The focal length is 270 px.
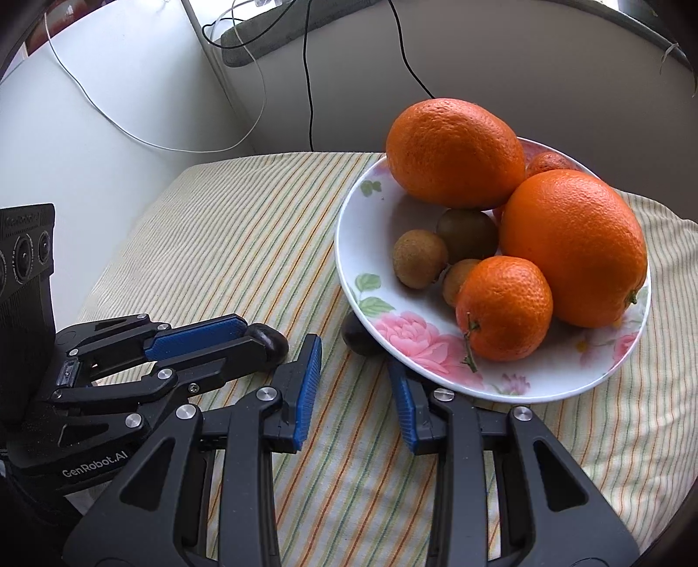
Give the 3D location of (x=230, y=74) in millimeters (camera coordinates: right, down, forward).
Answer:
(-221, -369, 351)

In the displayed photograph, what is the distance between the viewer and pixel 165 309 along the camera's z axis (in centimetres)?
18.3

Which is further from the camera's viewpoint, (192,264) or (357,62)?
(357,62)

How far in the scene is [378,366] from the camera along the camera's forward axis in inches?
4.81

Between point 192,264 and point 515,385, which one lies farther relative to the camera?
point 192,264

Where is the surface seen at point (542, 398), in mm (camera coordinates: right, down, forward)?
(63, 41, 65)

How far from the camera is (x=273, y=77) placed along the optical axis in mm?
342

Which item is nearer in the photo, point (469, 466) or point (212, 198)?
point (469, 466)

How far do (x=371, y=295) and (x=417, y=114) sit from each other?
8.5 cm

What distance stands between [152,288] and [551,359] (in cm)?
29.3

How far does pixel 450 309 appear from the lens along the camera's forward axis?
0.118m

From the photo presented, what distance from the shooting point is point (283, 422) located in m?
0.069

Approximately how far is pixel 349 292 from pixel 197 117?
0.478m

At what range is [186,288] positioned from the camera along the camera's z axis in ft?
0.620

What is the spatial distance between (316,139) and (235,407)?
0.461 meters

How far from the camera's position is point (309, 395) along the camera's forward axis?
3.42 inches

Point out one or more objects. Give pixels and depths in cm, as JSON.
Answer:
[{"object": "small tangerine", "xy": [504, 307], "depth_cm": 7.1}, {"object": "floral white plate", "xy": [419, 331], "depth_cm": 10.1}]

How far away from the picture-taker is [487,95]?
261 mm
